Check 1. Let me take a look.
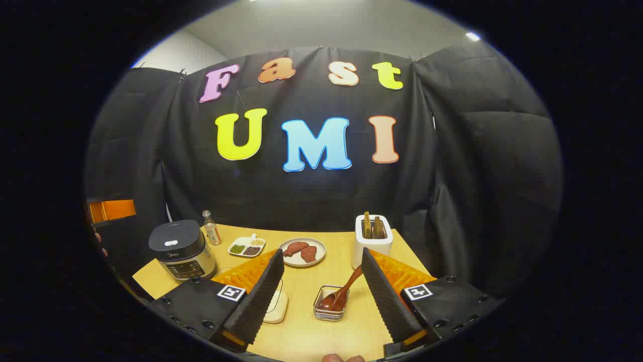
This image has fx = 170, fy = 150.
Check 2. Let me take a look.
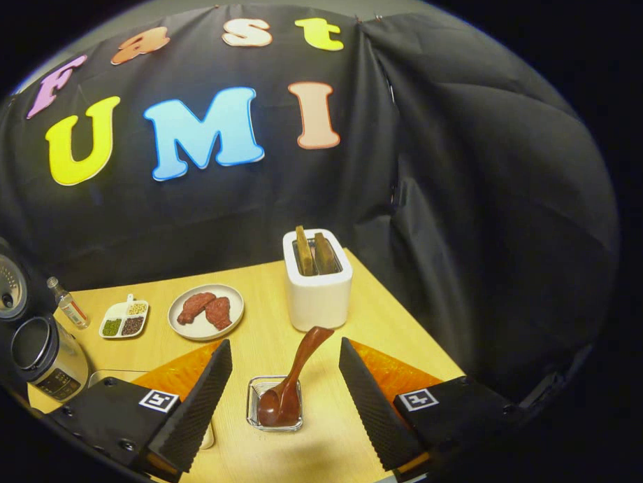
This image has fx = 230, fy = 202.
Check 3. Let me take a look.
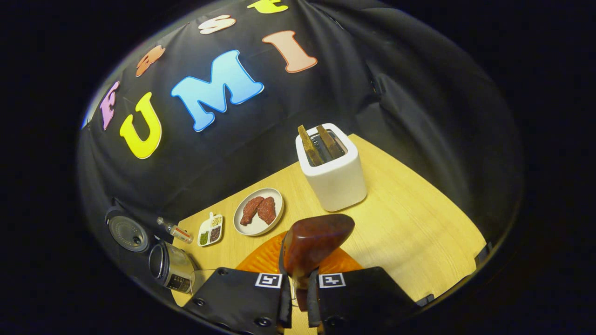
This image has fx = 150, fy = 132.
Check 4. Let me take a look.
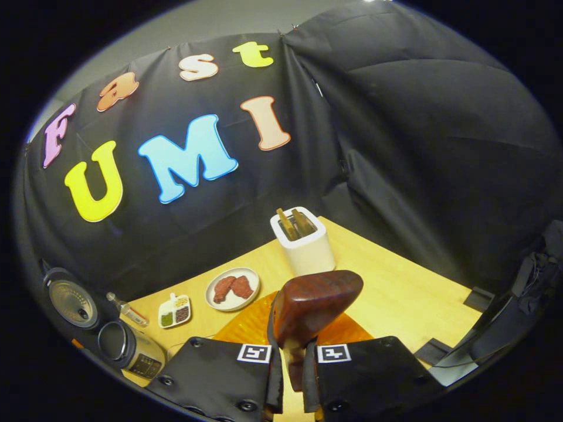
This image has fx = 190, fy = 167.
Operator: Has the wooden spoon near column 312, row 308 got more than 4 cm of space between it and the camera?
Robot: yes
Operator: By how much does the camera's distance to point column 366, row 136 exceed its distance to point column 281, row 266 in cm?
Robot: 15.9
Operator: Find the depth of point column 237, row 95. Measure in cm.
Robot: 68.8
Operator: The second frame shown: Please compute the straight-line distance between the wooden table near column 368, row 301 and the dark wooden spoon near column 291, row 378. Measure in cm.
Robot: 33.9
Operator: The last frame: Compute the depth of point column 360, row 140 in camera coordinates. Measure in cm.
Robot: 80.7
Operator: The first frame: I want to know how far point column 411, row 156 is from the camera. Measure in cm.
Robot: 84.6
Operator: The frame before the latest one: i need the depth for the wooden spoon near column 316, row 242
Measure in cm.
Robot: 6.6
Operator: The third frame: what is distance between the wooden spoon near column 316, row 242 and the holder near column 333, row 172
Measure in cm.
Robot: 21.1
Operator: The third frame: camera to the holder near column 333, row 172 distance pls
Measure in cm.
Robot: 26.6
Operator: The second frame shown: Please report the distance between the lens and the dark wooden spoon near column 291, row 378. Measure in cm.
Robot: 23.8
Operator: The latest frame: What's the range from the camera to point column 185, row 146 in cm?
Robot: 64.6
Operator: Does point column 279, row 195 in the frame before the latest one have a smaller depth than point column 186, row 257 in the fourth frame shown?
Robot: yes
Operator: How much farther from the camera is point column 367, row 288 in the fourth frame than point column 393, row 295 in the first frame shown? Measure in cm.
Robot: 33.9
